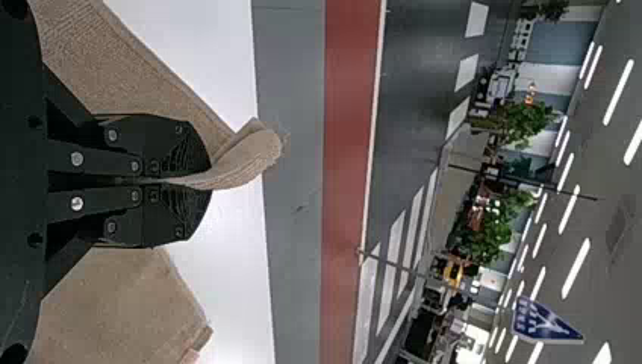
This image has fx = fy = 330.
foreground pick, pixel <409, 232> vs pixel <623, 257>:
pixel <623, 257>
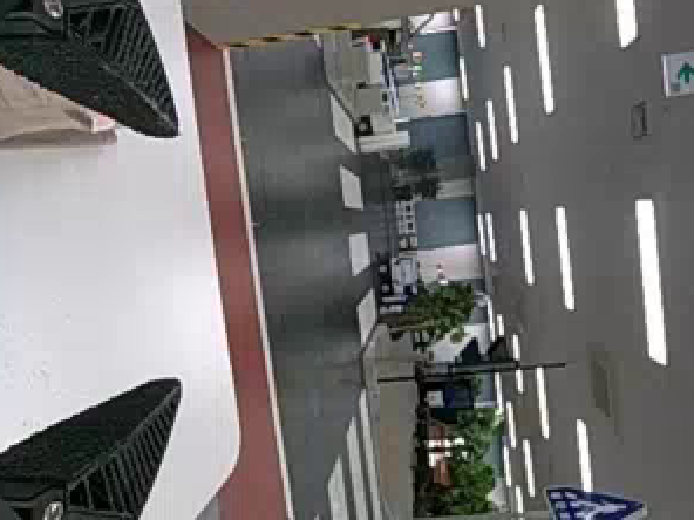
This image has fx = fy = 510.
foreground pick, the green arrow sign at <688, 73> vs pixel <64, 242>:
pixel <64, 242>
